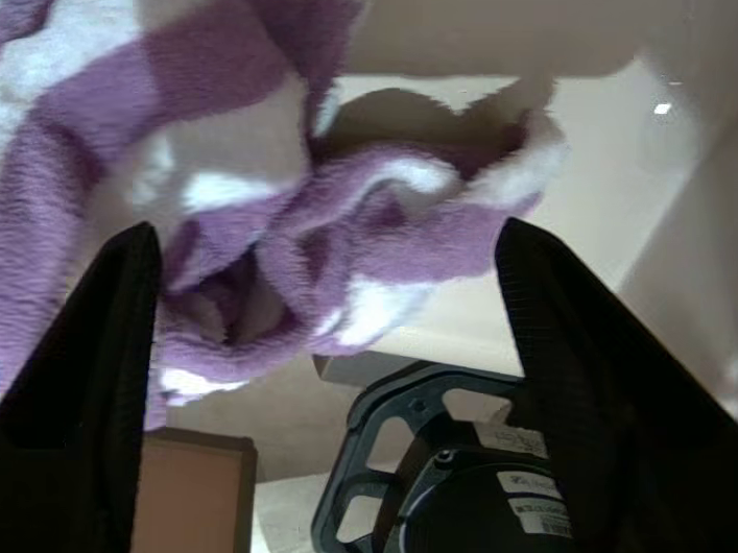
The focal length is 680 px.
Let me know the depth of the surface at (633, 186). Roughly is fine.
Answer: Maybe 9 inches.
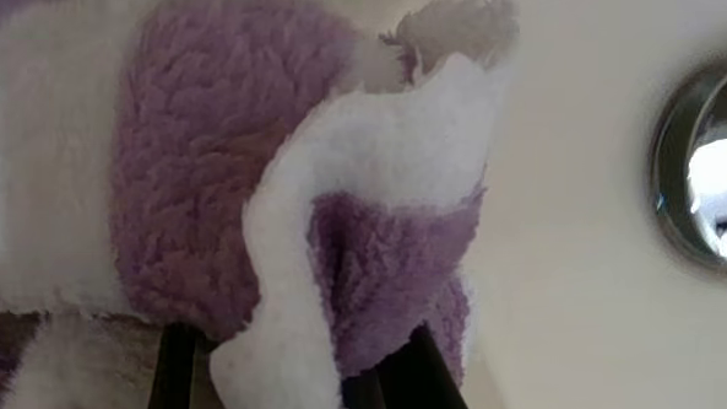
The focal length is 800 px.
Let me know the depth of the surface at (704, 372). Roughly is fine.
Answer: Maybe 11 inches.
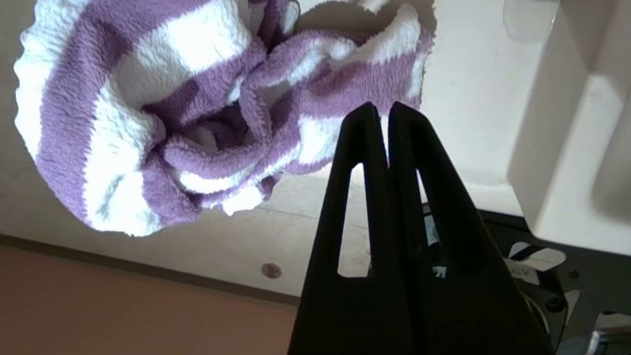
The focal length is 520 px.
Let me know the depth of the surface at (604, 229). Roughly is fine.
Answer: Maybe 8 inches.
